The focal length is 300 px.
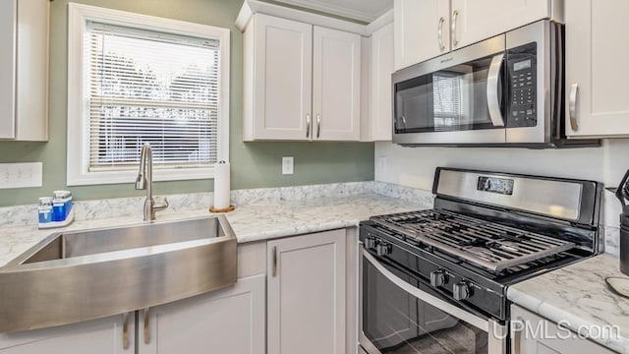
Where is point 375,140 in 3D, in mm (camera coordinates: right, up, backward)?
(422, 253, -2070)

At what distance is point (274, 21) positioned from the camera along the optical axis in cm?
174

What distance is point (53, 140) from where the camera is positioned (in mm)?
1564

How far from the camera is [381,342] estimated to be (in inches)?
56.6

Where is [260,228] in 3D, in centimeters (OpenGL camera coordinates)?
(-26, -25, -144)

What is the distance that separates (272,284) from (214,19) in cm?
163

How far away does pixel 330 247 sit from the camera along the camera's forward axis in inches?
61.2

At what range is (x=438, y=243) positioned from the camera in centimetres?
116

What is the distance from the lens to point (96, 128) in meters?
1.67

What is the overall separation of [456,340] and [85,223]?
175cm

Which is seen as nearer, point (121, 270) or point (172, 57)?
point (121, 270)

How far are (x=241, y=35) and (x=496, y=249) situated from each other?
1.87 meters

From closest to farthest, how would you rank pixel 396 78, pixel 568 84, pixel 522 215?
pixel 568 84 < pixel 522 215 < pixel 396 78

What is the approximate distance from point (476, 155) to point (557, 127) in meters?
0.63

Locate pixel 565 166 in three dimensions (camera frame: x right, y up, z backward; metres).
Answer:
(1.07, 0.04, -1.28)

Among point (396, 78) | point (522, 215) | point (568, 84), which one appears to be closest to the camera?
point (568, 84)

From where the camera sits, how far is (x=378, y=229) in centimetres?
145

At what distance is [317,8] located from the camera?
2193 mm

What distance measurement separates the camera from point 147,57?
1771 millimetres

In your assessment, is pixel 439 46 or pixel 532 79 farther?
pixel 439 46

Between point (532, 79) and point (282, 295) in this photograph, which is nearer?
point (532, 79)

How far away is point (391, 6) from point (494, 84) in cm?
138

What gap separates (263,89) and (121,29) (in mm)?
858
